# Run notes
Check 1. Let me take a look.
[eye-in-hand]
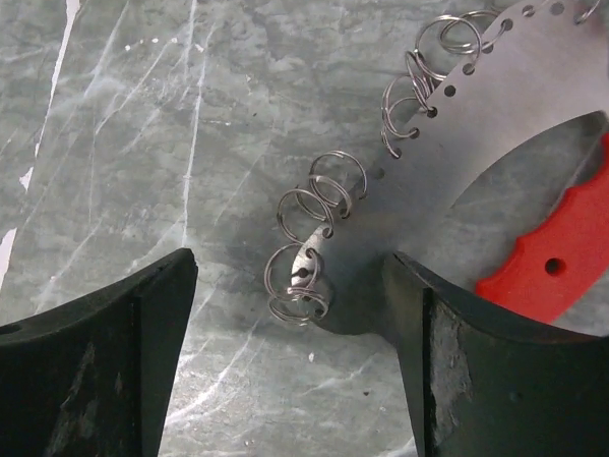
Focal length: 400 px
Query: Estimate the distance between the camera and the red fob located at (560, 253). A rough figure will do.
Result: Approximately 145 millimetres
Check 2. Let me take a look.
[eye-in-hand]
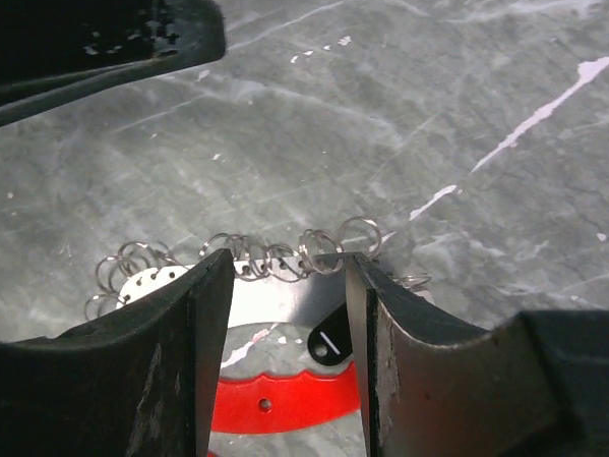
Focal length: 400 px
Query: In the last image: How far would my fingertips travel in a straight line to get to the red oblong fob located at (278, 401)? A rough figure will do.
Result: Approximately 99 millimetres
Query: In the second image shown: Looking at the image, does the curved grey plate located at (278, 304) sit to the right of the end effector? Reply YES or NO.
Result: NO
